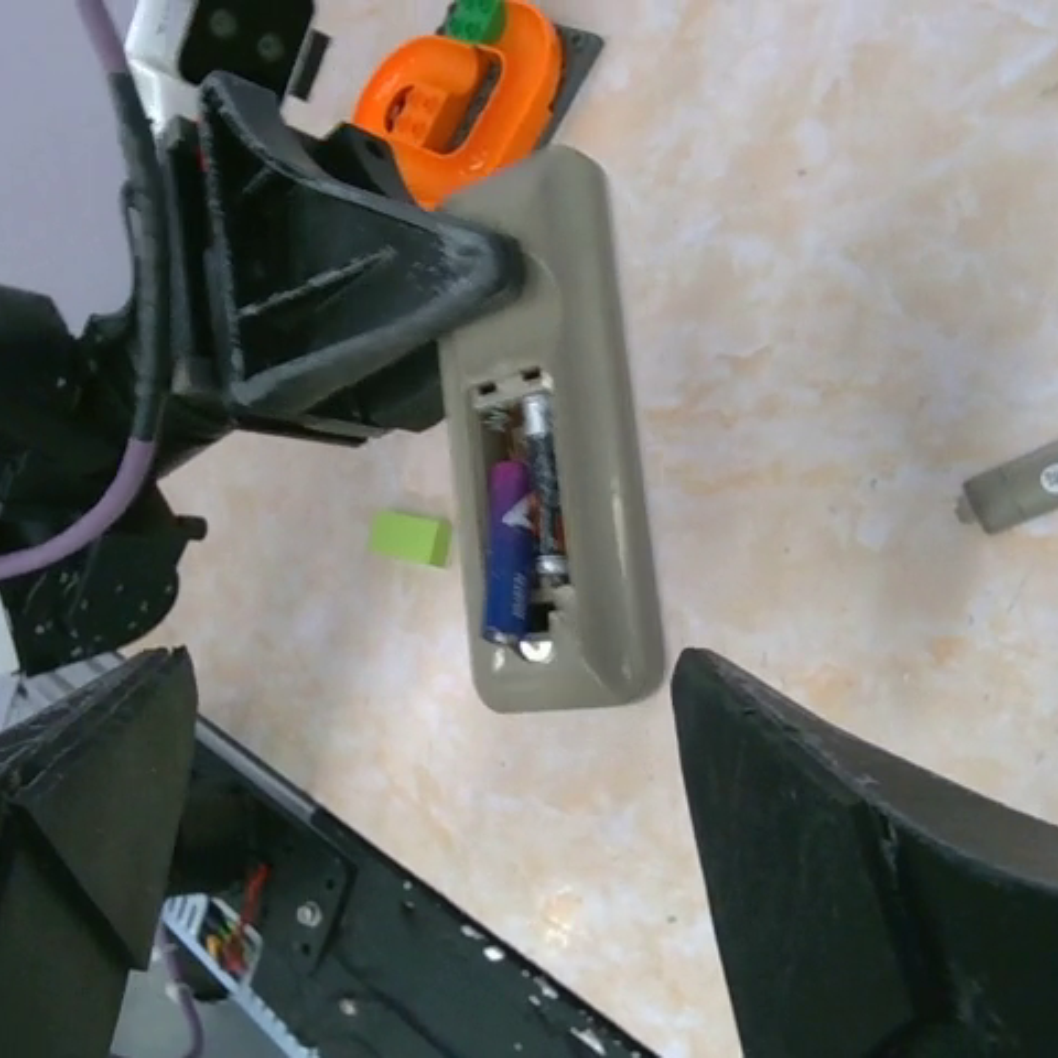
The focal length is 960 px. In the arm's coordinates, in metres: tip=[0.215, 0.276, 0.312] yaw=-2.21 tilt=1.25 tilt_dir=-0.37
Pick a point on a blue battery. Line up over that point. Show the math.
Blue battery: at (512, 534)
Spot straight below the gripper: (899, 760)
Gap right in the image ≈ -0.023 m
Gap up in the image ≈ 0.039 m
Image right, in the arm's axes = (cos(yaw), sin(yaw)) = (cos(-2.21), sin(-2.21)) = (-0.597, -0.803)
Image up, in the arm's axes = (-sin(yaw), cos(yaw)) = (0.803, -0.597)
Move = gap right × image right + gap up × image up = -0.023 × (-0.597, -0.803) + 0.039 × (0.803, -0.597) = (0.045, -0.005) m
Goal = tip + move = (0.215, 0.276) + (0.045, -0.005) = (0.260, 0.271) m
Length of the move = √(0.045² + (-0.005)²) = 0.045 m
Already lined up (within 0.02 m)? 0.045 ≥ 0.02, so no
